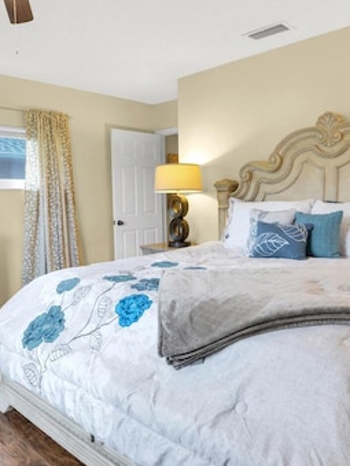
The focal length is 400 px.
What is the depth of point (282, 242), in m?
2.486
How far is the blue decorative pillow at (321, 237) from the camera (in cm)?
250.8
